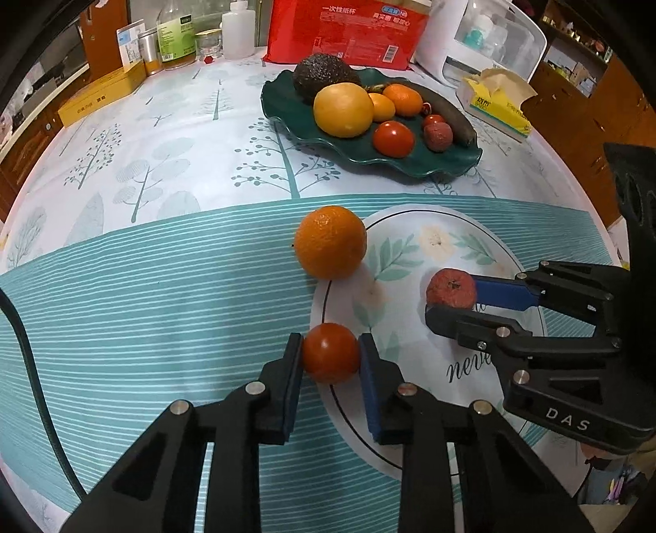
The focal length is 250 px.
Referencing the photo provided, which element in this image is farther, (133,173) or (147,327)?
(133,173)

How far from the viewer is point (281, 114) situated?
0.195 metres

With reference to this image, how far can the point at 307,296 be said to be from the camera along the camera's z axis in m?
0.141

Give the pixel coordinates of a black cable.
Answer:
(30, 369)

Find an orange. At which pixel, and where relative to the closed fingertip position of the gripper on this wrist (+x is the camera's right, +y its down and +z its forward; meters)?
(330, 241), offset (0.002, -0.052, -0.012)

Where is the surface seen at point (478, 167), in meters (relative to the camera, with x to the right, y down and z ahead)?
(0.176, -0.128, 0.233)

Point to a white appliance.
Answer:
(479,41)

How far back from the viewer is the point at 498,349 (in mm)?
89

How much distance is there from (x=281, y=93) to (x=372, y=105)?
0.347ft

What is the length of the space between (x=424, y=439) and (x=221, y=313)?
0.116m

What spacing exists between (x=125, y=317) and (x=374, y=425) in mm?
148

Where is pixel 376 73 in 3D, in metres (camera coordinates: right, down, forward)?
(0.071, -0.288, 0.264)

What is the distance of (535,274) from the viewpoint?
11.6 cm

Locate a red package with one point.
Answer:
[348,30]

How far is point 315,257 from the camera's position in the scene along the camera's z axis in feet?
0.399

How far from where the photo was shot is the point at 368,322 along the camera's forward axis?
0.457ft

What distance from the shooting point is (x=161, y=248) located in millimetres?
140

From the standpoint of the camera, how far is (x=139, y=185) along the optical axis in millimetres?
159

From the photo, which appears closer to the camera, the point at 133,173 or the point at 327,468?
the point at 327,468

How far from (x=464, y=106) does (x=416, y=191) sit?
303 millimetres

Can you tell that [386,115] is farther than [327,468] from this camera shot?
Yes

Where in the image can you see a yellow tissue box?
[498,103]

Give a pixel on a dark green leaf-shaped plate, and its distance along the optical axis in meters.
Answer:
(410,162), 0.196 meters
